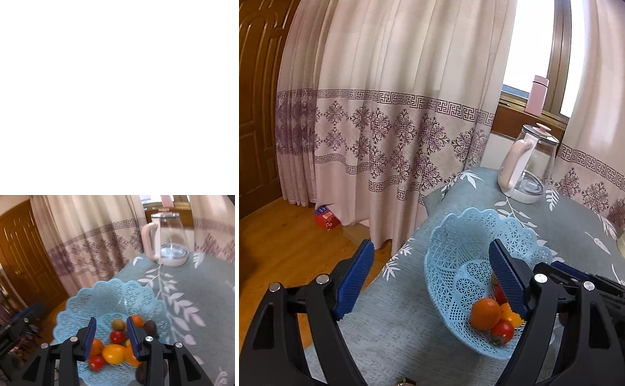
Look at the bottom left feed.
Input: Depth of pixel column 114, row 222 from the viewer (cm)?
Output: 52.5 centimeters.
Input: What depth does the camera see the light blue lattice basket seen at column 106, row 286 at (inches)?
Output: 9.7 inches.
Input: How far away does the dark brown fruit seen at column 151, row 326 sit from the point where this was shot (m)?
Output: 0.146 meters.
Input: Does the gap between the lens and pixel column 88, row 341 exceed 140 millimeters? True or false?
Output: False.
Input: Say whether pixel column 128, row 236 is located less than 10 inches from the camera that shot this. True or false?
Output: False.
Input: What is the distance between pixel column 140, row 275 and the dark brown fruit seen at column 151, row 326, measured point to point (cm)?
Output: 20.9 centimeters.
